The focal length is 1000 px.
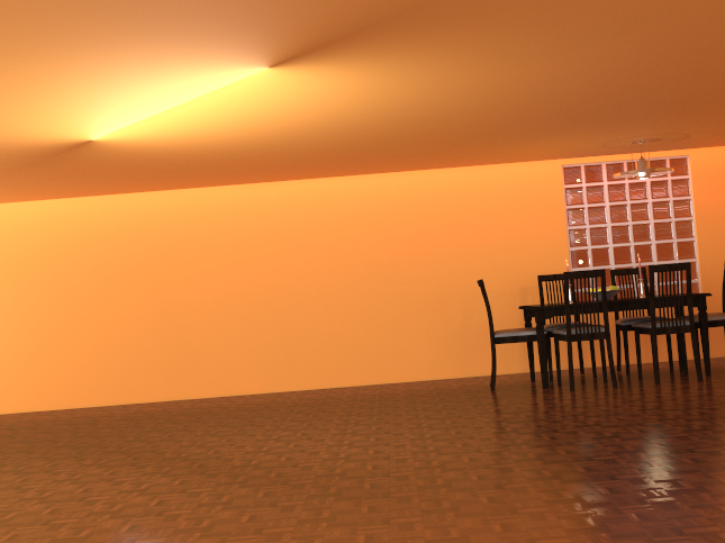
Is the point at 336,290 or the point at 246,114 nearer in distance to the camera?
the point at 246,114

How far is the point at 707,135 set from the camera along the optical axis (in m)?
7.20

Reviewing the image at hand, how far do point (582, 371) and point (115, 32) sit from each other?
5.31m

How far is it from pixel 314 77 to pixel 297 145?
1.89m

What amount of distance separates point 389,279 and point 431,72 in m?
4.05

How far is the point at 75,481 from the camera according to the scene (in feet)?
15.1

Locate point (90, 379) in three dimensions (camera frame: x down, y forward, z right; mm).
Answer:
(903, 8417, -2276)

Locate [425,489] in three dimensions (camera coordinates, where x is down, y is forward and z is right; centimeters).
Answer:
(82, 375, 24)

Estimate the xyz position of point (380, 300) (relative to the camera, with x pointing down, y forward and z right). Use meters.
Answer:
(0.24, 8.37, 0.15)

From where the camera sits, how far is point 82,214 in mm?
8453

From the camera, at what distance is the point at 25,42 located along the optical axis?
11.4 ft

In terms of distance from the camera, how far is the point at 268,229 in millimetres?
8408

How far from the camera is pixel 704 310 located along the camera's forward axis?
690 centimetres

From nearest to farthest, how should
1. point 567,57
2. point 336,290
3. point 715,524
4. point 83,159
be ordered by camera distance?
1. point 715,524
2. point 567,57
3. point 83,159
4. point 336,290

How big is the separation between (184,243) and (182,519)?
5.05m

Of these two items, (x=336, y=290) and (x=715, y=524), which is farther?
(x=336, y=290)

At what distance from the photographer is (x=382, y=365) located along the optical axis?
27.4 ft

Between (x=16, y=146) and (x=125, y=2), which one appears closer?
(x=125, y=2)

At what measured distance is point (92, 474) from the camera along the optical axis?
4773mm

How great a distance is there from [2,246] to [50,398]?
4.39 ft

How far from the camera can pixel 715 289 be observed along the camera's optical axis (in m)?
8.30

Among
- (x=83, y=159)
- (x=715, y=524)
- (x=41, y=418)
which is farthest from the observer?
(x=41, y=418)

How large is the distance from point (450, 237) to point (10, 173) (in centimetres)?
356
